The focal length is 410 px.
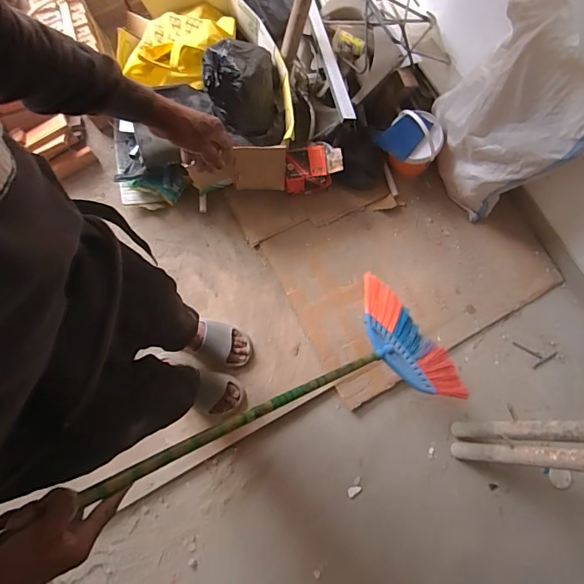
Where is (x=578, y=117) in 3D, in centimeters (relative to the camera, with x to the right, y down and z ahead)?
(58.7, -35.7, 76.3)

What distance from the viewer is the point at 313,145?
1.125 meters

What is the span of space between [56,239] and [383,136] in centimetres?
103.8

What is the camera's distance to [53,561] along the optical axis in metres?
0.444

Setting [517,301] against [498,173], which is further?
[517,301]

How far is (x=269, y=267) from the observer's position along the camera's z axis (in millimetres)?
1248

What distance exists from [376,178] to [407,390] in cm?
64.3

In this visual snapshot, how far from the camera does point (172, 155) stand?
1083 mm

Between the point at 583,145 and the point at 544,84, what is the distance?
0.150 m

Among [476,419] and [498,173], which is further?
[476,419]

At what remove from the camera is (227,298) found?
1238 millimetres

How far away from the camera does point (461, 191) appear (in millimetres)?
1140

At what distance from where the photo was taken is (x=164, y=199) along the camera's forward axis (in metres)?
1.235

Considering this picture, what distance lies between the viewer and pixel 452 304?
3.938 feet

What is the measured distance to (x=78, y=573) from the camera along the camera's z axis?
1133mm

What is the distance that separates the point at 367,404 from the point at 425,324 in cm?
28.8

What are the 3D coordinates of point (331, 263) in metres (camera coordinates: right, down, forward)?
(0.124, -0.091, 1.237)

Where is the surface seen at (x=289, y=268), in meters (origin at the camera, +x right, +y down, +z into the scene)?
(-0.004, -0.077, 1.245)

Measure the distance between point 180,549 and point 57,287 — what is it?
42.61 inches

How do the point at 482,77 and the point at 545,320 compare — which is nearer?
the point at 482,77

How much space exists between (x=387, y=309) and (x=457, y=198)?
461 mm
